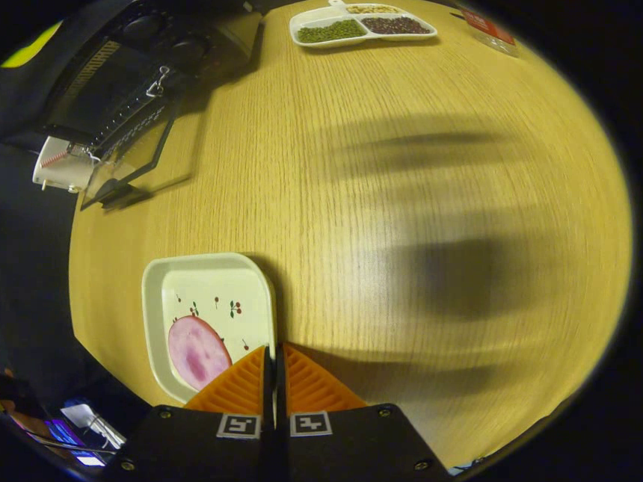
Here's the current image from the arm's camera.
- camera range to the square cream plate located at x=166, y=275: 18 centimetres.
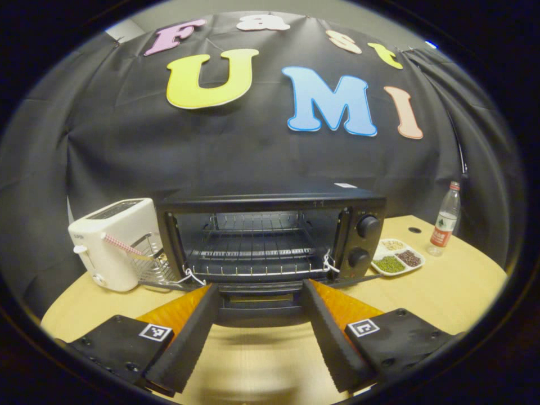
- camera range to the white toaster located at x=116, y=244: 23 centimetres.
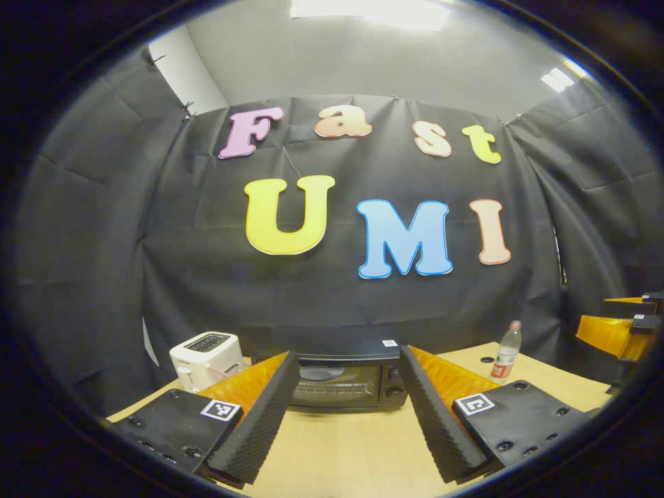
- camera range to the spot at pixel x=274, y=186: 84 centimetres.
